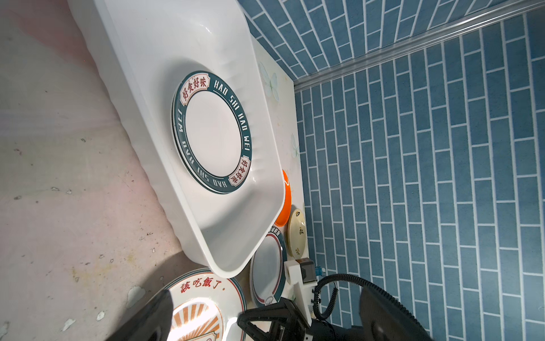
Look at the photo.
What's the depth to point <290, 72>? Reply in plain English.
Close to 72.5 centimetres.
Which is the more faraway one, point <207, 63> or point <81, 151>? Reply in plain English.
Point <207, 63> is more distant.
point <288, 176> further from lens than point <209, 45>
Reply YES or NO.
YES.
